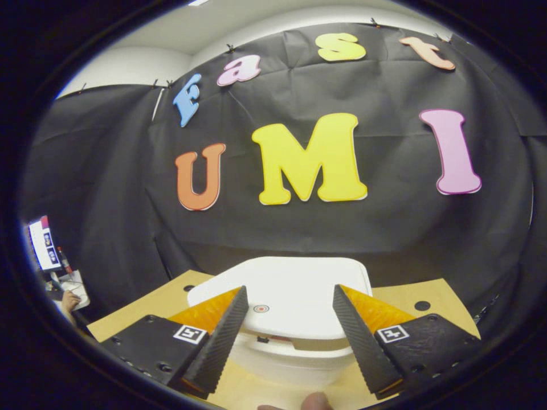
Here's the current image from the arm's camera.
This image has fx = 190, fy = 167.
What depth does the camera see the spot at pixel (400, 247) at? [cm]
42.5cm

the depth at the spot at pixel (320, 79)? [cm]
47.5cm

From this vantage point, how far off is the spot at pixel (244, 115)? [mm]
610mm

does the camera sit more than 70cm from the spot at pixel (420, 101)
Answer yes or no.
no

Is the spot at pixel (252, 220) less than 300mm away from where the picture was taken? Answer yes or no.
no

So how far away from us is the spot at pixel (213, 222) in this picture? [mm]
712mm

